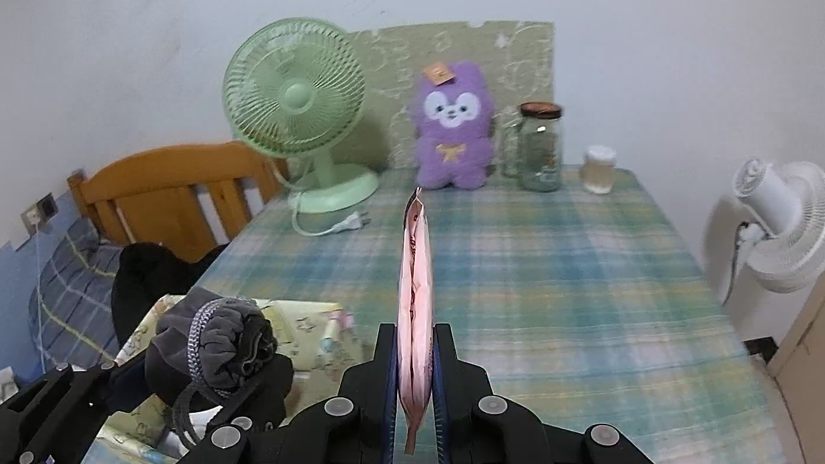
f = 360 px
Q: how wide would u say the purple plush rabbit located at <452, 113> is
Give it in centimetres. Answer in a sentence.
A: The purple plush rabbit located at <452, 113> has a width of 12.4 cm.
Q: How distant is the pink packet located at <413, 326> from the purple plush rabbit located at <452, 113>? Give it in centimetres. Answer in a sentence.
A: The vector from the purple plush rabbit located at <452, 113> to the pink packet located at <413, 326> has a length of 51.6 cm.
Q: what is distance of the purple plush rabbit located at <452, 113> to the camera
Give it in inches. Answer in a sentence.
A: The range from the camera to the purple plush rabbit located at <452, 113> is 22.1 in.
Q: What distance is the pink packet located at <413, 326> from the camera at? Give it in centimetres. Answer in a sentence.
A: The range from the camera to the pink packet located at <413, 326> is 10.9 cm.
